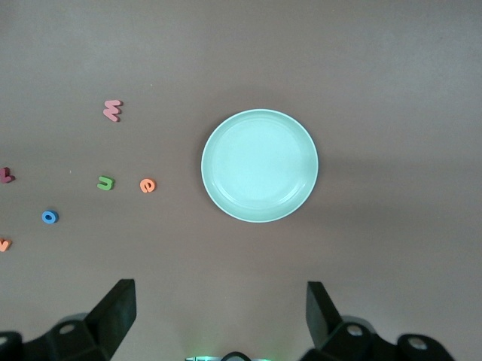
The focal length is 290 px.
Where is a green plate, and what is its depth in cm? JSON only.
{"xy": [260, 166], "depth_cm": 51.6}
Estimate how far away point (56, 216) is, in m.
0.542
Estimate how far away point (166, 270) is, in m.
0.584
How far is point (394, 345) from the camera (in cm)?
10.4
